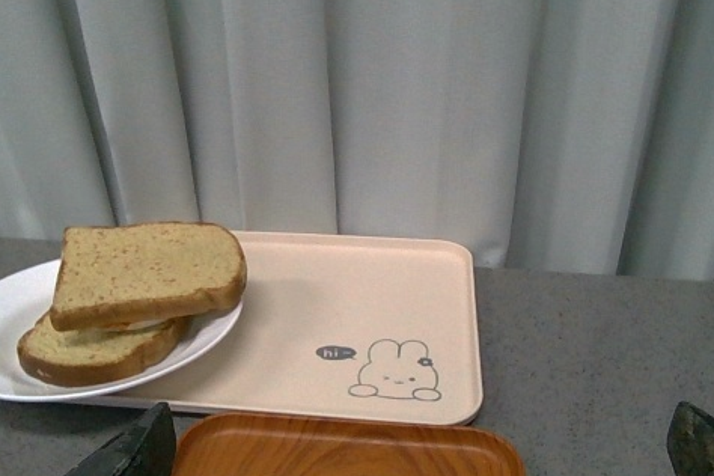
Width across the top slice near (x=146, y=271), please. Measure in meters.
0.14 m
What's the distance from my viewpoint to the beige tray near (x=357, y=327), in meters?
0.53 m
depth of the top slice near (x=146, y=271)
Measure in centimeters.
46 cm
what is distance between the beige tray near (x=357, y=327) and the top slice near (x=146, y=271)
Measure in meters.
0.18 m
